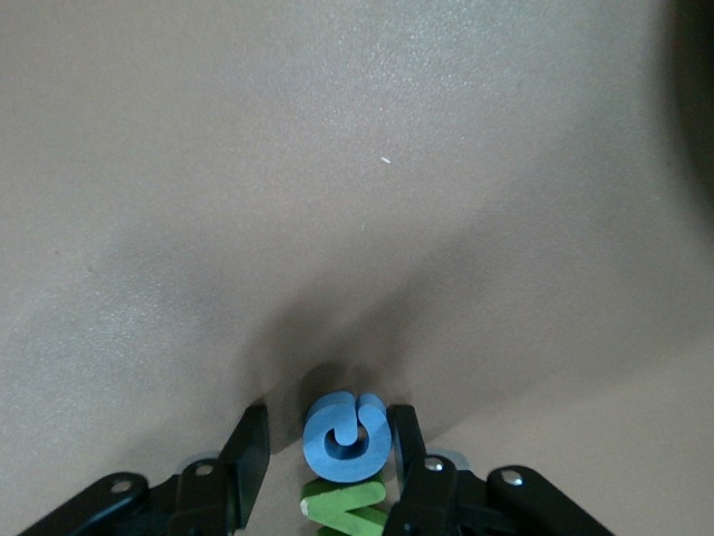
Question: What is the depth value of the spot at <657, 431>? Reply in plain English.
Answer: From the viewpoint of this photo, the spot at <657, 431> is 6.3 inches away.

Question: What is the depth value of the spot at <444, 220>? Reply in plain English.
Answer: From the viewpoint of this photo, the spot at <444, 220> is 5.7 inches away.

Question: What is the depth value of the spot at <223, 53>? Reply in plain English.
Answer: From the viewpoint of this photo, the spot at <223, 53> is 5.2 inches away.

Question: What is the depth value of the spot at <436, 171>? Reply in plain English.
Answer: From the viewpoint of this photo, the spot at <436, 171> is 5.5 inches away.

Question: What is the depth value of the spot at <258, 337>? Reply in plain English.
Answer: From the viewpoint of this photo, the spot at <258, 337> is 5.9 inches away.

